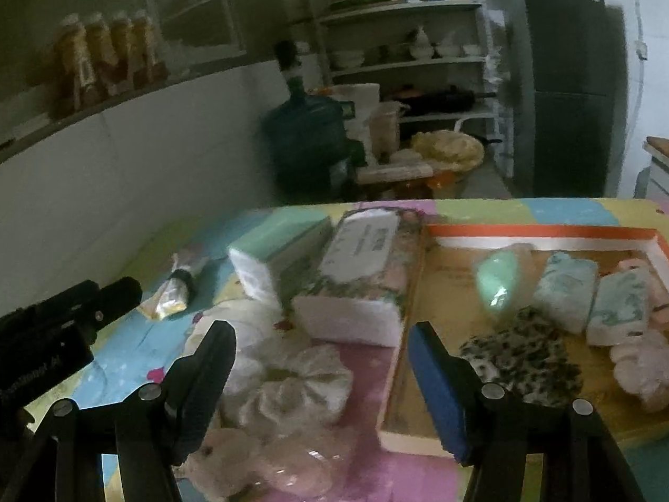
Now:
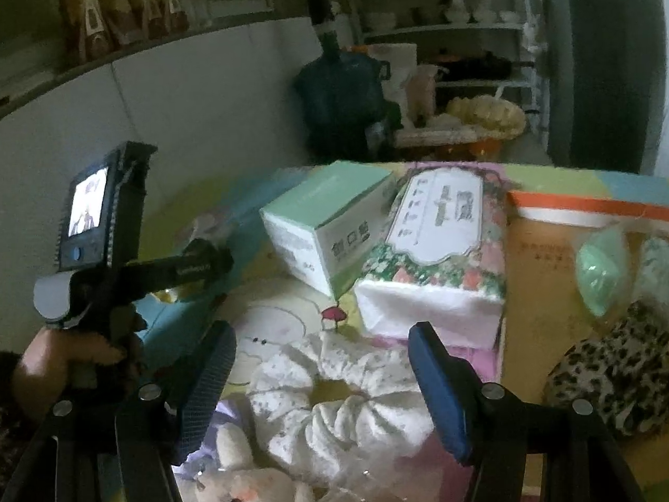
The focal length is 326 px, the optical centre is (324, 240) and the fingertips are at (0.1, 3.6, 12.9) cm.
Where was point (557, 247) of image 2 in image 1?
[467, 267]
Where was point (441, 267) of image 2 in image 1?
[352, 285]
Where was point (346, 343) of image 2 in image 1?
[291, 344]
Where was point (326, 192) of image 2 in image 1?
[277, 231]
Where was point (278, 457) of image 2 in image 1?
[237, 420]
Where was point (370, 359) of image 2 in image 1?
[306, 353]
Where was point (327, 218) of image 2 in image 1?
[277, 252]
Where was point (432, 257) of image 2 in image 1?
[347, 278]
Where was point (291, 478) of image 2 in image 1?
[246, 434]
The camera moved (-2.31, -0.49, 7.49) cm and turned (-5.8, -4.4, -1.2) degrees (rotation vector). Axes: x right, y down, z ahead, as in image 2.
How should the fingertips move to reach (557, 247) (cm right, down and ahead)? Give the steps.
In image 1: (467, 267)
Lens distortion: too large to triangulate
Estimated depth ≈ 21.6 cm
Right of the camera ≈ 19.0 cm
Down from the camera ≈ 0.6 cm
Offset = (right, down, depth) − fingertips = (19.0, 0.6, 21.6) − (0.1, 3.6, 12.9) = (18.9, -3.0, 8.7) cm
Between the fingers? no
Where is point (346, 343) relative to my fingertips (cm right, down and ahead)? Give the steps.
In image 1: (291, 344)
Lens distortion: small
Corrected for the turn = (291, 344) rotated by (5.8, 4.4, 1.2) degrees = (315, 308)
Disparity in y = 308 − 343 = -35 px
Pixels from centre = 308 − 240 = 68 px
Depth = (focal length × move down − pixels from centre × move ahead) ÷ disparity = (326 × (-0.49) − 68 × 7.49) ÷ (-35) = (-159.74 − 509.32) ÷ (-35) = -669.06 ÷ (-35) = 19.1 cm
Right of the camera ≈ 1.4 cm
Down from the camera ≈ 6.3 cm
Offset = (right, down, depth) − fingertips = (1.4, 6.3, 19.1) − (0.1, 3.6, 12.9) = (1.3, 2.7, 6.2) cm
Between the fingers? no
